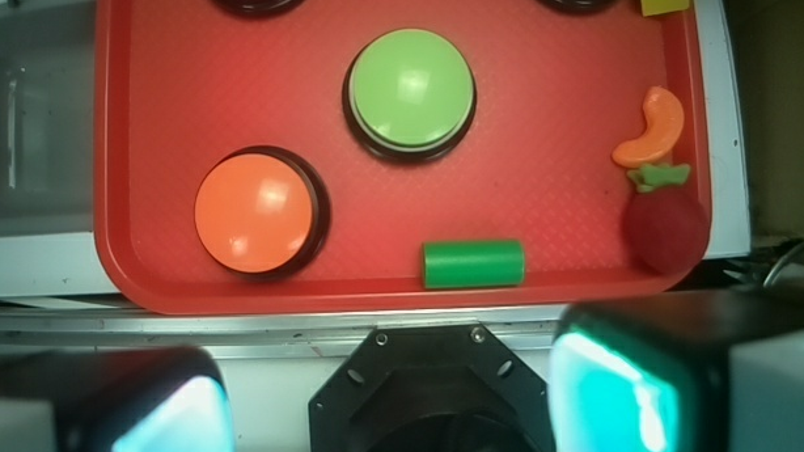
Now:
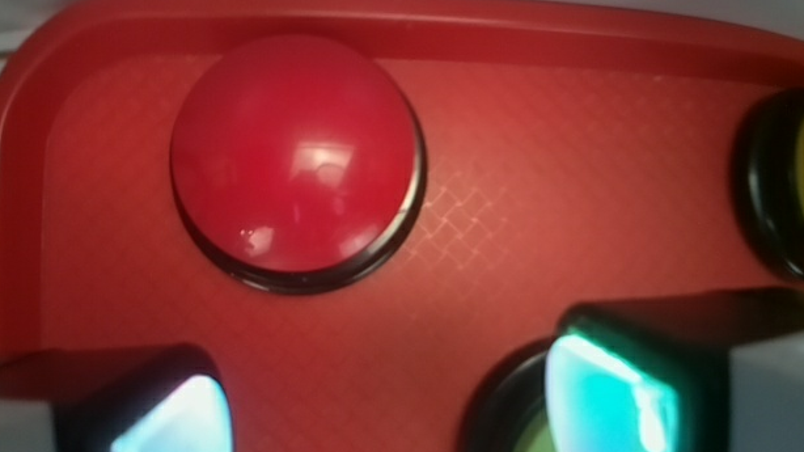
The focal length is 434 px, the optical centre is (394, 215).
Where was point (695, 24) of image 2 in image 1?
out of view
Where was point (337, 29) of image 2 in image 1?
out of view
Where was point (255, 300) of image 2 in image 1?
[237, 24]
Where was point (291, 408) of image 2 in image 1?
[254, 77]
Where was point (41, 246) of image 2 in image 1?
[132, 6]
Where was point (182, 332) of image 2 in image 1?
[200, 41]
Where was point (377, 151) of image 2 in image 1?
out of view
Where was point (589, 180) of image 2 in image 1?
out of view
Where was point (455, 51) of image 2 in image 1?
out of view
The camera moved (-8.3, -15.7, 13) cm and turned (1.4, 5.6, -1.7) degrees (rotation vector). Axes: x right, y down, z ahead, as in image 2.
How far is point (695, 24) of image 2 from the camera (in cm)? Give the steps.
In image 1: out of view, so can't triangulate
Depth ≈ 16.2 cm
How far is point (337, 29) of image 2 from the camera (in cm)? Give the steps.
In image 1: out of view, so can't triangulate
Depth ≈ 15.2 cm
